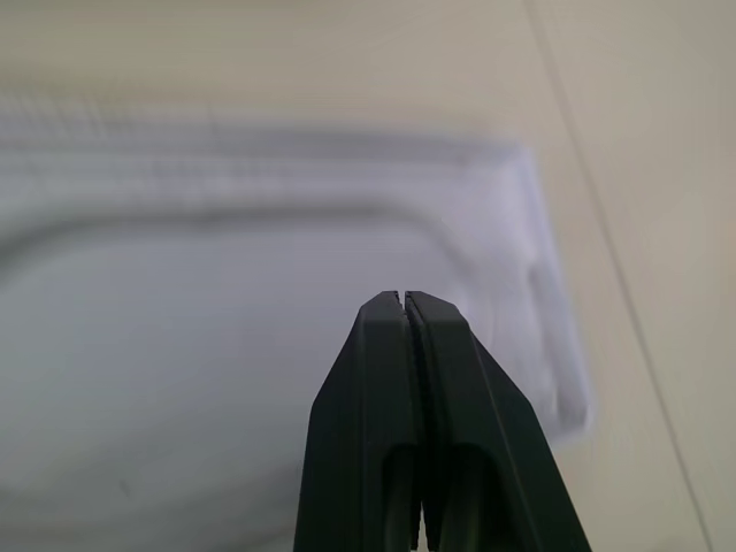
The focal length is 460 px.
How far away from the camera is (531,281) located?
0.567 feet

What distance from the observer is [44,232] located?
0.341 ft

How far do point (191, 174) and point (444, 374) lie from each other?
9.0cm

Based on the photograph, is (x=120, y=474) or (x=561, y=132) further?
(x=561, y=132)

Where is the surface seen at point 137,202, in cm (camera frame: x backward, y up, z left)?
(-11.3, 1.8, 5.6)

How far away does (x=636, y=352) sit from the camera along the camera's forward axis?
0.645 feet

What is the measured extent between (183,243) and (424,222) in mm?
78

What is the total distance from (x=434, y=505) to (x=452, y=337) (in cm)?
2.4

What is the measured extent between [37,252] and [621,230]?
0.226 m

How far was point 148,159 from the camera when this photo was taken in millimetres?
117

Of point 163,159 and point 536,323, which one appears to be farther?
point 536,323

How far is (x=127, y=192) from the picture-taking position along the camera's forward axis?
11.3cm

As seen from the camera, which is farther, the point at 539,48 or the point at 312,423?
the point at 539,48

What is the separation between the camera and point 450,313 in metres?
0.078

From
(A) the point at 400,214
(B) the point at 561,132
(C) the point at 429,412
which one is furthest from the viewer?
(B) the point at 561,132

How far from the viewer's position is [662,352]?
206 millimetres

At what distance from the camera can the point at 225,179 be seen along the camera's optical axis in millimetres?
123

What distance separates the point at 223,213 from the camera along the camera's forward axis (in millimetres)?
120

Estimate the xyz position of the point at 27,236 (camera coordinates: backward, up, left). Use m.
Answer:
(-0.102, 0.009, 0.076)

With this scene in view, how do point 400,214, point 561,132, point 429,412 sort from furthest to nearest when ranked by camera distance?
1. point 561,132
2. point 400,214
3. point 429,412

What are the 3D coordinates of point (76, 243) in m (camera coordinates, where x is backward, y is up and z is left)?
(-0.106, 0.008, 0.067)

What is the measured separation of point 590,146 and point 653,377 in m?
0.111

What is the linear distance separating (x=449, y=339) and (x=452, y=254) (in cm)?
9.0
